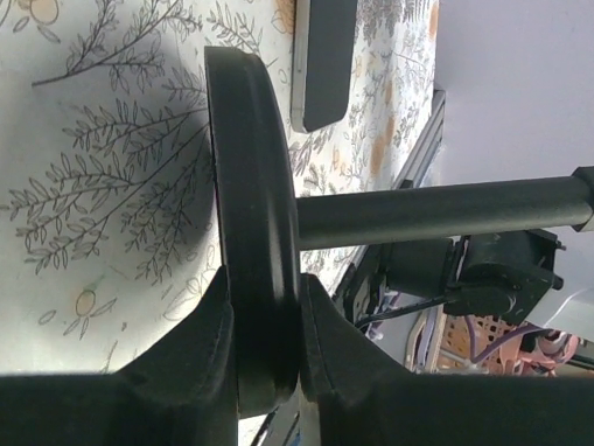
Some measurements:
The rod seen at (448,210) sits 6.6 in from the camera.
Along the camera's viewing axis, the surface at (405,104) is 20.0 in out.
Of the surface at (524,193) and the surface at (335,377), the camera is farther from the surface at (524,193).
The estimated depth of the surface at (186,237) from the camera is 8.0 in.
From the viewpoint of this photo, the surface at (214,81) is 4.6 in away.
